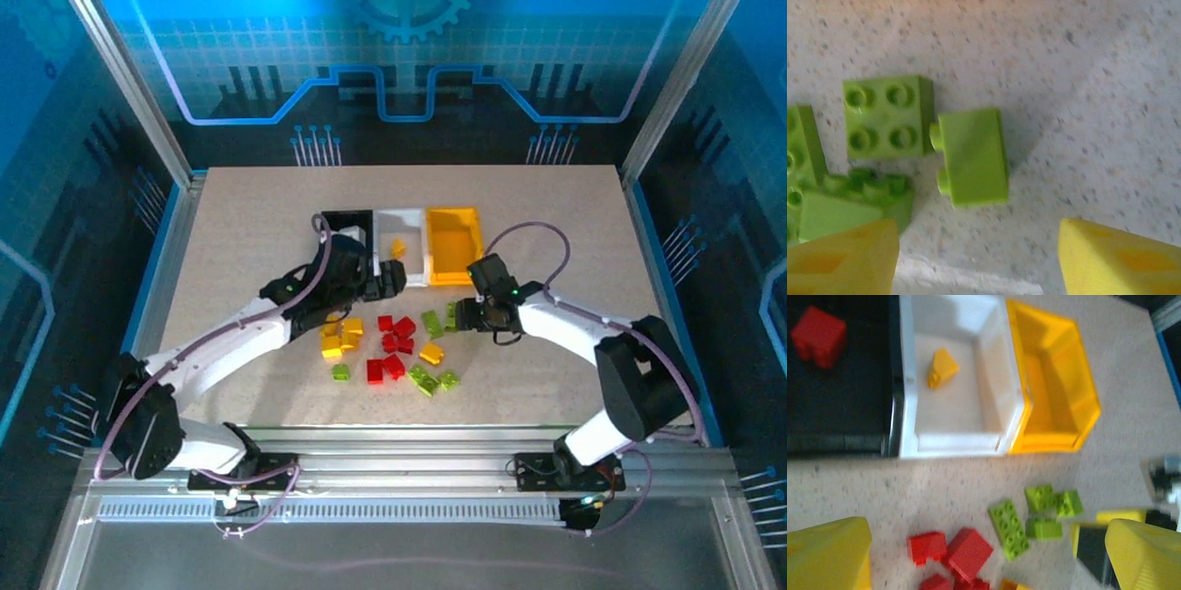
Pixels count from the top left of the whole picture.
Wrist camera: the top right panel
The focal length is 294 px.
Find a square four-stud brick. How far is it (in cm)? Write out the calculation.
Location: (889, 116)
Endpoints: (846, 121), (933, 114)
Size in the image = √((933 − 846)² + (121 − 114)²) = 87 px
Physical size ≈ 3.5 cm
Depth = focal length × physical size ÷ size in the image = 294 × 3.5 ÷ 87 = 11.8 cm
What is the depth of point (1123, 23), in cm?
11.7
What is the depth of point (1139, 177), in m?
0.119
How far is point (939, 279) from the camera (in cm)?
13.2
